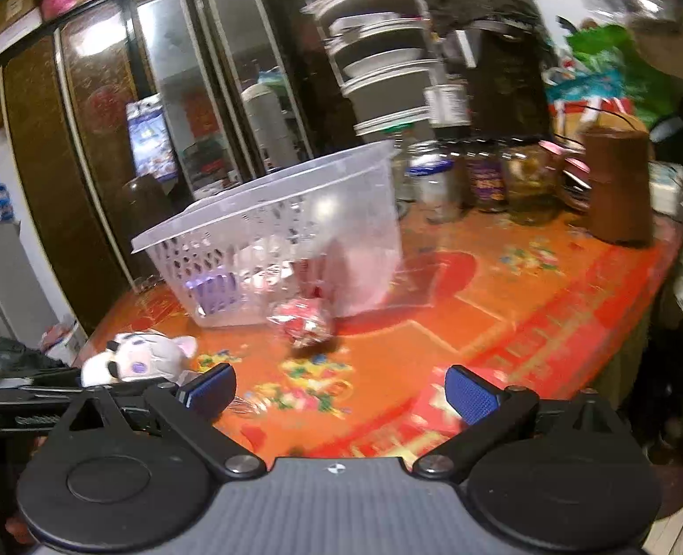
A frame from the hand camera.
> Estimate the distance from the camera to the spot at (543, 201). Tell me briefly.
Roughly 12.9 in from the viewpoint.
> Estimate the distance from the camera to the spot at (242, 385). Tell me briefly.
Roughly 9.5 in from the viewpoint.
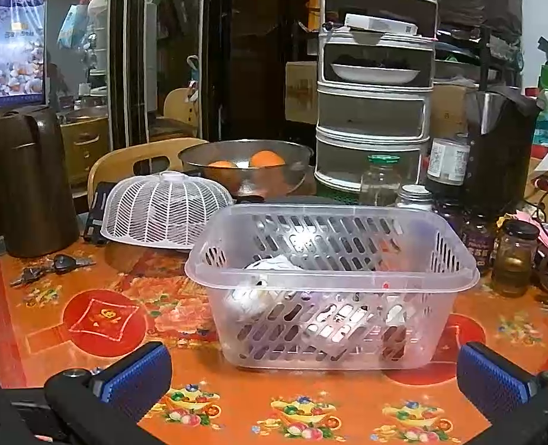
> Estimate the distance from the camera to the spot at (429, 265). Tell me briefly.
Roughly 20.3 in from the viewpoint.
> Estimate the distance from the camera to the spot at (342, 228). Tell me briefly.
Roughly 21.7 in from the viewpoint.
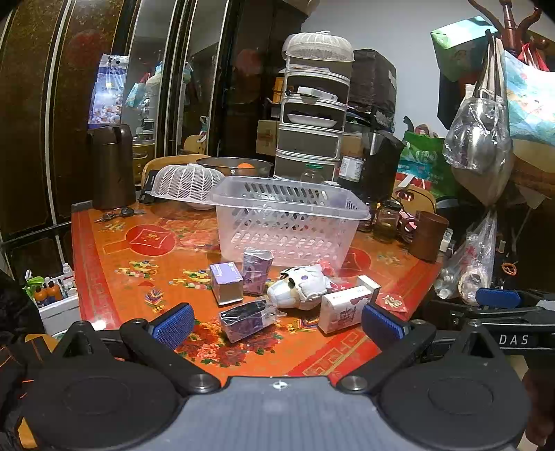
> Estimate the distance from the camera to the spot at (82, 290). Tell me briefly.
Roughly 13.0 in from the viewpoint.
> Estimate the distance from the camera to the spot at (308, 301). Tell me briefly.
Roughly 13.4 in from the viewpoint.
